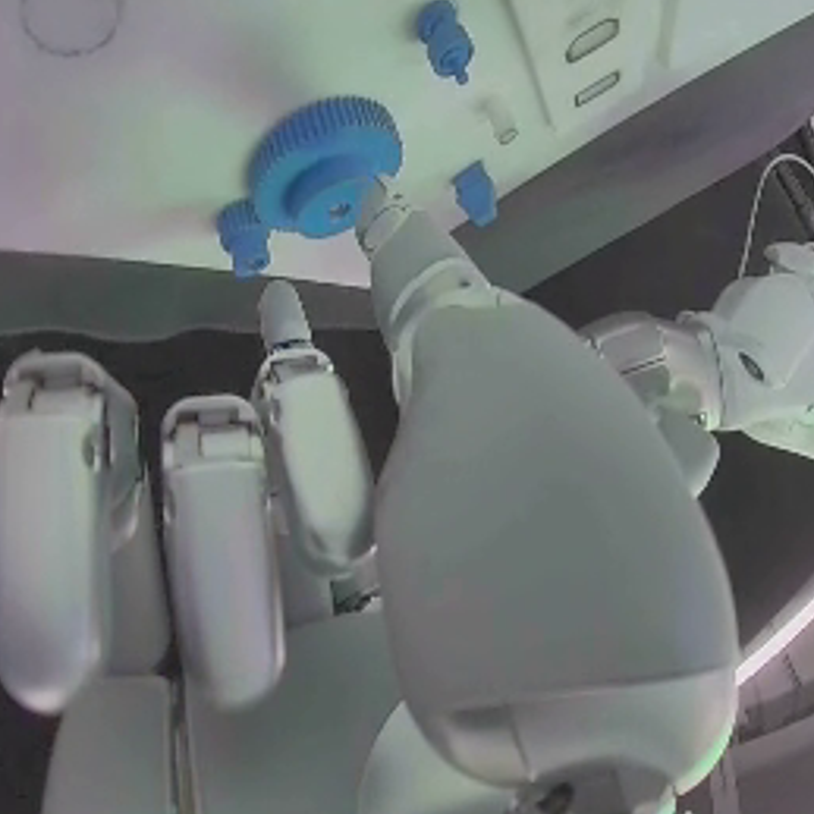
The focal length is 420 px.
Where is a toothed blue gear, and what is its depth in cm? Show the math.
Location: (309, 177)
Opposite edges: (268, 223), (381, 109)
Size in pixels = sqrt((381 - 268)^2 + (223 - 109)^2) = 161 px
Physical size ≈ 5.6 cm
Distance = focal length * physical size / size in pixels = 420 * 5.6 / 161 = 14.6 cm
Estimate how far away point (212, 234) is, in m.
0.17
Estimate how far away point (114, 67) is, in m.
0.08
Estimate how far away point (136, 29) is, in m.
0.08
